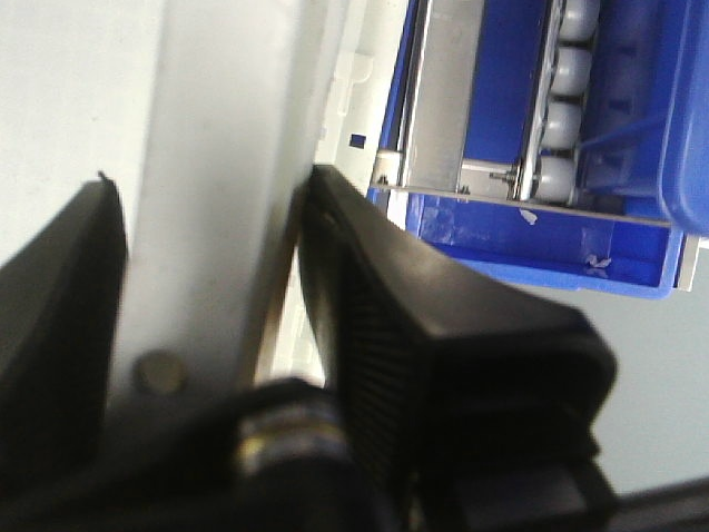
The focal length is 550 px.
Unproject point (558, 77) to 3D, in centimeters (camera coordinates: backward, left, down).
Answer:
(-34.3, -12.7, -11.8)

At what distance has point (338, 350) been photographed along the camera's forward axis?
0.097 m

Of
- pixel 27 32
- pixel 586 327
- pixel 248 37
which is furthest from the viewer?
pixel 27 32

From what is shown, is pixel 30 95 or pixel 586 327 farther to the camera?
pixel 30 95

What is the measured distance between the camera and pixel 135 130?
0.303 metres

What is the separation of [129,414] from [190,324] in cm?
1.5

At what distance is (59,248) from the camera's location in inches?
3.38

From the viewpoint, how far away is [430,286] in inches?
2.88

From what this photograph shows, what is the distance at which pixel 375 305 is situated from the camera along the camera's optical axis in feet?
0.242

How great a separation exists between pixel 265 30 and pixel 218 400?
0.057 meters

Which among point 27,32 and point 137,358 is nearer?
point 137,358

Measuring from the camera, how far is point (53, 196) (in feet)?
0.988

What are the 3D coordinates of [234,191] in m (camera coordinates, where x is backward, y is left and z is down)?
(-0.089, 0.019, -0.012)

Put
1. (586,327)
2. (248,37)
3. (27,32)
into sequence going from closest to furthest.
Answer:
1. (586,327)
2. (248,37)
3. (27,32)

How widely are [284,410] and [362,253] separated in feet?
0.100

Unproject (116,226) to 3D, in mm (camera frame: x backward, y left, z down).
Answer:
(-106, 46, -8)

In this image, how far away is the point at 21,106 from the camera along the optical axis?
29.1 centimetres

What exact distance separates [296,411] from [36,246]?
0.053 meters

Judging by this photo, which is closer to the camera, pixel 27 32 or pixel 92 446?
pixel 92 446

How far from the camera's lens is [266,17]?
0.276 feet

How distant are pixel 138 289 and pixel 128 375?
0.013 metres

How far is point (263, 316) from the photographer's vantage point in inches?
3.71
